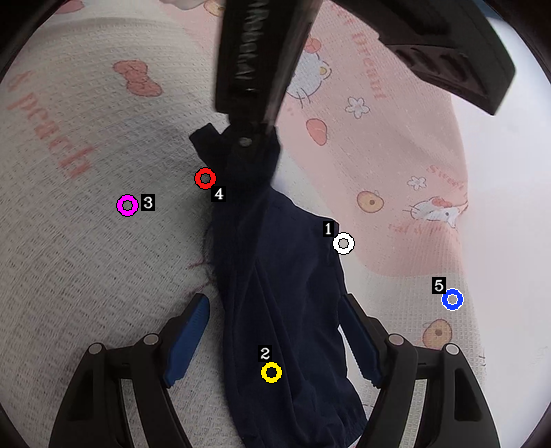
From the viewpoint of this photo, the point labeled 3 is 94 mm away.
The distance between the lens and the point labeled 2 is 116 mm.
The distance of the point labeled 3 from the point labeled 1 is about 331 mm.
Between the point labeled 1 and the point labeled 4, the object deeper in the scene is the point labeled 1.
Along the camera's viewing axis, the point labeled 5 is 267 mm out.
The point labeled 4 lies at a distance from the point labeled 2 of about 139 mm.
